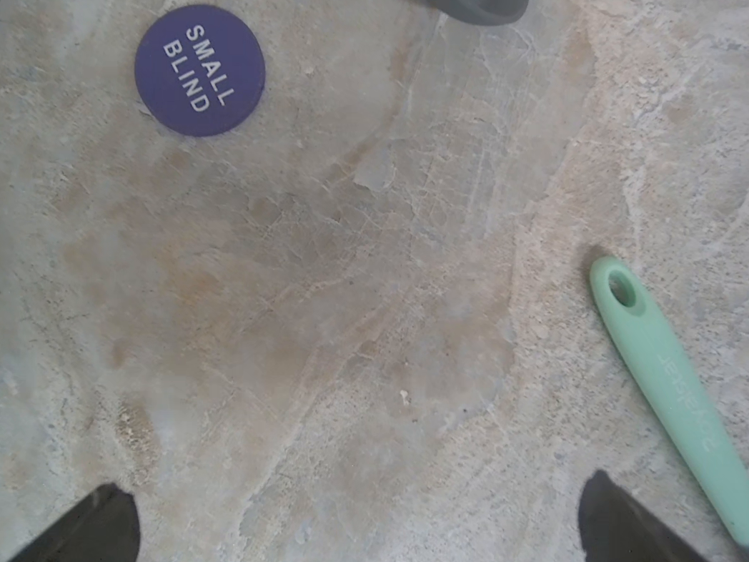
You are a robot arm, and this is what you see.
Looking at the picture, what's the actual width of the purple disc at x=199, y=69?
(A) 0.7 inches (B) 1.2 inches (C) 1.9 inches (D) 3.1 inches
C
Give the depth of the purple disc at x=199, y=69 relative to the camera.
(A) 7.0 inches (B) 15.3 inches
A
